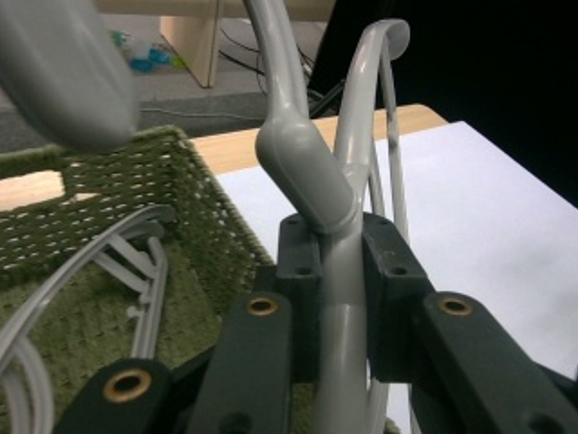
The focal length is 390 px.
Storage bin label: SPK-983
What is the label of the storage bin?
SPK-983
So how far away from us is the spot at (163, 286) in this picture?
0.340 m
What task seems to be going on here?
A gripper seems to be moving a grey plastic object into or out of a green woven basket.
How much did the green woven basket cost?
The photo doesn't show what the basket cost, so I can't tell.
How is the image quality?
A bit soft and grainy
